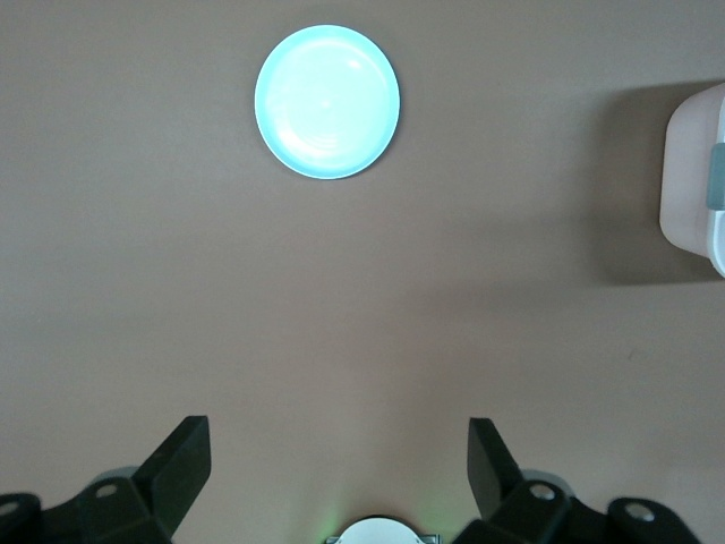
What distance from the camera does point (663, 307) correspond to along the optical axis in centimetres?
61.1

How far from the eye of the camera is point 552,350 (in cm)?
63.3

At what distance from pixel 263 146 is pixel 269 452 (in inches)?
18.31

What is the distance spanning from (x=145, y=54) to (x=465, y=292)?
1.748ft

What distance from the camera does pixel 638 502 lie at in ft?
0.328

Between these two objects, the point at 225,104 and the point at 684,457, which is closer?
the point at 225,104

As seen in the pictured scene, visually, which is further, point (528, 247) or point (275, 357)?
point (275, 357)

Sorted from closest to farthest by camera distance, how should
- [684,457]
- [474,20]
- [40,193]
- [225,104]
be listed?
[474,20]
[225,104]
[40,193]
[684,457]

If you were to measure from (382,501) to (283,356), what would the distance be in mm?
288

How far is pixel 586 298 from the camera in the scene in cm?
61.3

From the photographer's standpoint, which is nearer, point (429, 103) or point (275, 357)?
point (429, 103)

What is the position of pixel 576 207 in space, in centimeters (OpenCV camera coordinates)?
(28.2, -9.2, 58.6)

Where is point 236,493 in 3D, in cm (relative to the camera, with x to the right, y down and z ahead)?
(-21.2, 35.4, 71.2)

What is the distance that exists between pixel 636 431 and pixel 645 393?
0.203 feet

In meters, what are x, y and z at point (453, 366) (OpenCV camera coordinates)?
(0.129, 0.132, 0.645)

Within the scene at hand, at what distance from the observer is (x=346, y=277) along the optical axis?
2.043 ft

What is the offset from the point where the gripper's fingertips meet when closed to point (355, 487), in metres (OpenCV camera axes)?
(-0.007, 0.275, 0.534)

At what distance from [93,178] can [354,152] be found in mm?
368

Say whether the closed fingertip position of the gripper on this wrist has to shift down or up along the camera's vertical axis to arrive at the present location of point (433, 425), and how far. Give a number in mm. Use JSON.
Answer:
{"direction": "down", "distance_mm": 164}

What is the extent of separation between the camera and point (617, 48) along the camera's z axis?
21.30 inches

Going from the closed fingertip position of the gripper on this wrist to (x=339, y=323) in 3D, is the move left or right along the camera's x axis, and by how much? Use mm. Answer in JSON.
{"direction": "left", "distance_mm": 29}

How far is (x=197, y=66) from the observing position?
57.0 centimetres

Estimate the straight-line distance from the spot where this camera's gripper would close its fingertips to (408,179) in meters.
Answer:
0.471

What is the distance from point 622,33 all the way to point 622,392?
1.596 feet

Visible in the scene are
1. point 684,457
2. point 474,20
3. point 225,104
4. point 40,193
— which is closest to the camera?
point 474,20

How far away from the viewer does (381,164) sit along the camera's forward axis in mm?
586

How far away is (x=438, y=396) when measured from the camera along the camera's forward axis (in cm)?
65.6
